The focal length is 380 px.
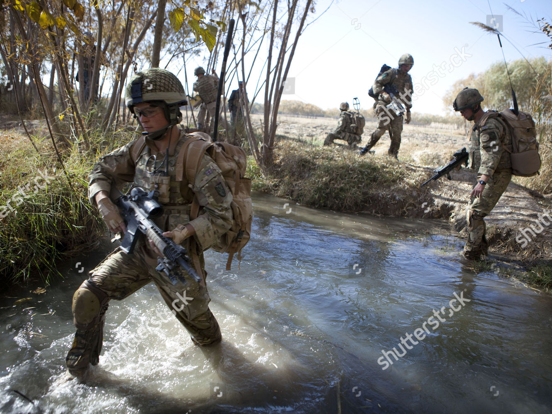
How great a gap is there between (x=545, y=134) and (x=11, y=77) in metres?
10.9

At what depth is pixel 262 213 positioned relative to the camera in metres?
6.51

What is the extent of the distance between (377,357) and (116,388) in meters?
1.75

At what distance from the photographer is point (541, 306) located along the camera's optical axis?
3.51 m

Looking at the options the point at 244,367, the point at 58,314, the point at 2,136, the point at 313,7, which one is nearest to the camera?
the point at 244,367

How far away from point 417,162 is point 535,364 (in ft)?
21.4

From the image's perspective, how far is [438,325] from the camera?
124 inches

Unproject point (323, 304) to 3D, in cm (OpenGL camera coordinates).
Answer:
(44, -90, -347)

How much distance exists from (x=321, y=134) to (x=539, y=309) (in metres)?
11.1

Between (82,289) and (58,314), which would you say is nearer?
(82,289)

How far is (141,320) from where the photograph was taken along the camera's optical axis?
3.10m

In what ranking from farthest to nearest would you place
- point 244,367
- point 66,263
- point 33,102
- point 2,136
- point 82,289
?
point 33,102, point 2,136, point 66,263, point 244,367, point 82,289

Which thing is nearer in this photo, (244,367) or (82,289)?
(82,289)

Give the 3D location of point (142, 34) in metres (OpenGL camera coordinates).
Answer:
(-1.93, 2.50, -5.54)

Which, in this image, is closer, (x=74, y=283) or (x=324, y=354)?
(x=324, y=354)

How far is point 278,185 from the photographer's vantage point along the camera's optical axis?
8.04 meters

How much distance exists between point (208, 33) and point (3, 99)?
10893mm

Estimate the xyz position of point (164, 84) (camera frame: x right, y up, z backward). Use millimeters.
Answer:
(-643, 711, -2203)

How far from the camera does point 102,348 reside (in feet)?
8.83

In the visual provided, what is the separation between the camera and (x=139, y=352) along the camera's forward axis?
8.82ft

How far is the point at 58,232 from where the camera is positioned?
3.76 meters

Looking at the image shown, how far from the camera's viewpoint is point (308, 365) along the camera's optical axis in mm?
2605

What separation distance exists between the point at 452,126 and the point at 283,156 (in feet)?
88.9
